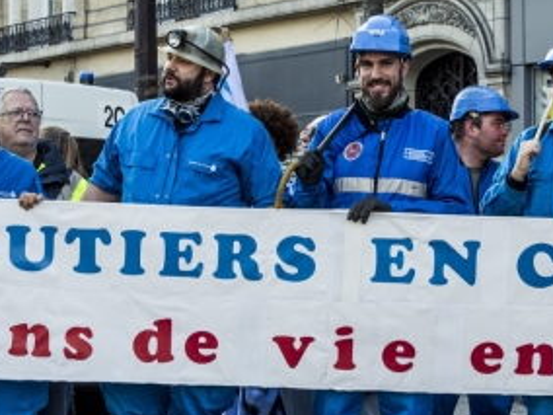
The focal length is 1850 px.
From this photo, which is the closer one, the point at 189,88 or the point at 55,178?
the point at 189,88

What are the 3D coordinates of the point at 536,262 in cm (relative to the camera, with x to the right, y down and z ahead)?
(111, 23, 791)

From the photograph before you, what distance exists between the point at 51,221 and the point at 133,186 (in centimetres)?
38

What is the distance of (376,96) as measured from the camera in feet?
25.5

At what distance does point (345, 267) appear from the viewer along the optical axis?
789 centimetres

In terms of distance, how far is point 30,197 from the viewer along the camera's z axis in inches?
311

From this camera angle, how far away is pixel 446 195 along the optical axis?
800cm

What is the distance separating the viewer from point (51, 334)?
796 centimetres

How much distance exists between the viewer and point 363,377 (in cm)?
781

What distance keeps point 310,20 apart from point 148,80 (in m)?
8.58

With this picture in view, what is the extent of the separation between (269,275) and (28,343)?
1.07m

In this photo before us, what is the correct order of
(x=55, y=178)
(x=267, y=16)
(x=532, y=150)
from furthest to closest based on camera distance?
(x=267, y=16) > (x=55, y=178) > (x=532, y=150)

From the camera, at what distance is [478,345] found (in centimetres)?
793

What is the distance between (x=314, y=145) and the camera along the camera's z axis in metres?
7.97

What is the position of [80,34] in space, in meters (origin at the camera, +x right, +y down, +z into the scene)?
(-3.42, -3.03, 32.52)

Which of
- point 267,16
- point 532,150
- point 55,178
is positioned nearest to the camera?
point 532,150

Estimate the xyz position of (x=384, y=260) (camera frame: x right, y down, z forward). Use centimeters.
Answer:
(46, 22, 789)

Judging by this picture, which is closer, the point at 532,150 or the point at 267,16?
the point at 532,150

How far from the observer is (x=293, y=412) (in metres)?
8.76

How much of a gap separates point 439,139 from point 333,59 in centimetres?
1877

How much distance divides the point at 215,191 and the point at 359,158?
63 centimetres

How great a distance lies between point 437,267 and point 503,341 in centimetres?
43
